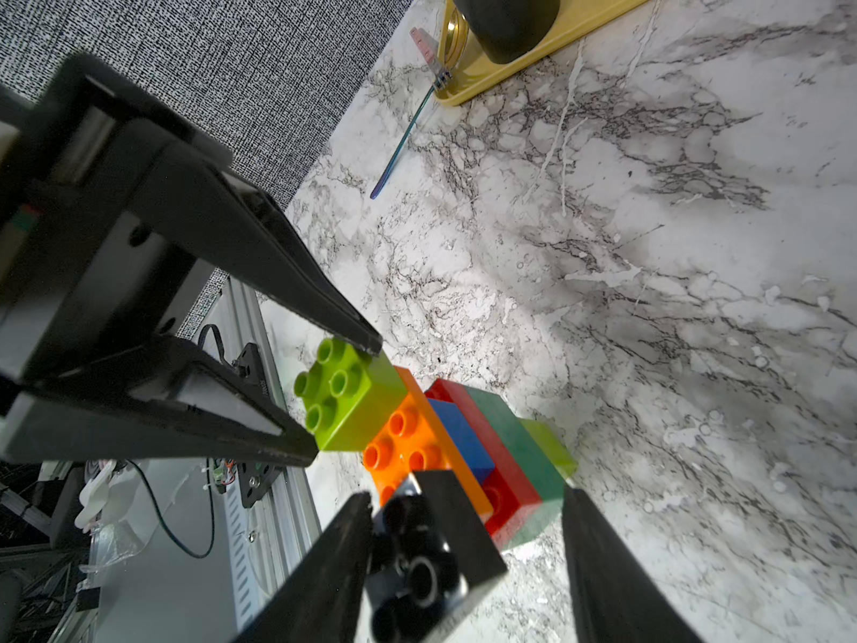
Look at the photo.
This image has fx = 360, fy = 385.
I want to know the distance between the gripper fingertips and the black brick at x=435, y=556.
1.2 cm
